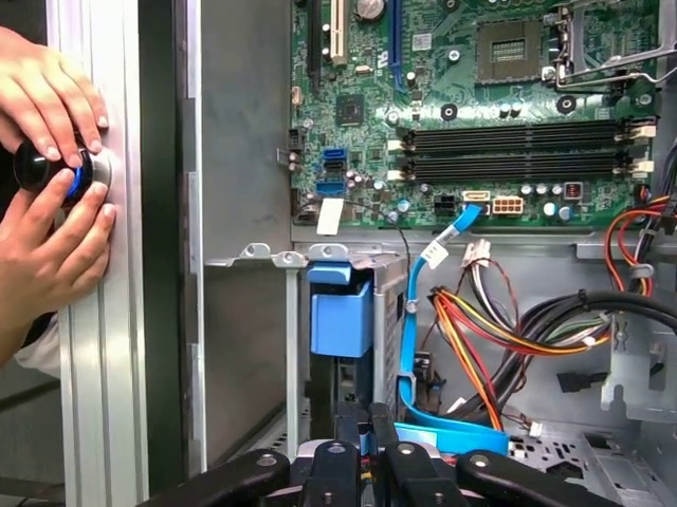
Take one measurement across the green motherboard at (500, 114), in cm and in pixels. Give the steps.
True size ≈ 24.5 cm
Opposite edges: (291, 114), (654, 114)
Size in pixels = 654 - 291 = 363 px
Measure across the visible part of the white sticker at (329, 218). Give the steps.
True size ≈ 2.4 cm
Opposite edges: (325, 235), (334, 199)
Size in pixels = √((334 - 325)² + (235 - 199)²) = 37 px
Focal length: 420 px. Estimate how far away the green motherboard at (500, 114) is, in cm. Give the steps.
Distance from the camera = focal length × true size / size in pixels = 420 × 24.5 / 363 = 28.3 cm
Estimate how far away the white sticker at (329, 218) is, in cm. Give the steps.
Distance from the camera = focal length × true size / size in pixels = 420 × 2.4 / 37 = 27.2 cm
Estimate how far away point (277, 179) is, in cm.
31.6
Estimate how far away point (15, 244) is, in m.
0.363
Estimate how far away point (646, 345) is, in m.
0.231
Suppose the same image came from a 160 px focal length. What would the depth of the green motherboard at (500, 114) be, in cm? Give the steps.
Distance from the camera = focal length × true size / size in pixels = 160 × 24.5 / 363 = 10.8 cm
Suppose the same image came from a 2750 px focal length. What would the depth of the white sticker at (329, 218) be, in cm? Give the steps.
Distance from the camera = focal length × true size / size in pixels = 2750 × 2.4 / 37 = 178.4 cm
